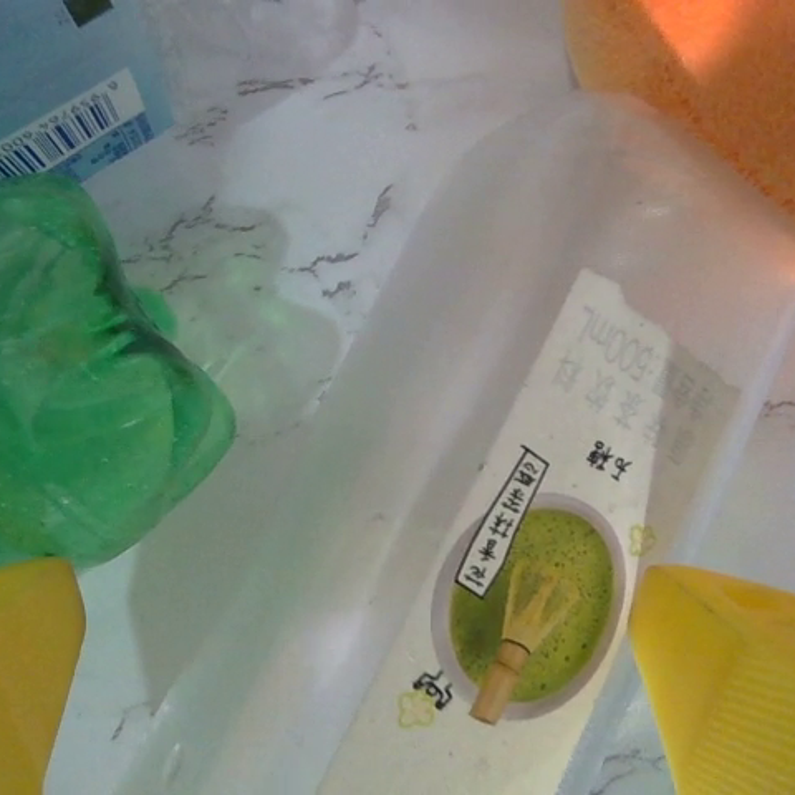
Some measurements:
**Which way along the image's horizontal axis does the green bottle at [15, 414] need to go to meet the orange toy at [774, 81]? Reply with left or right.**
Right

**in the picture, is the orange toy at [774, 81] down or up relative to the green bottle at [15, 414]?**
Up

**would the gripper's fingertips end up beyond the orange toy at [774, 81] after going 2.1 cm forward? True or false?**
False

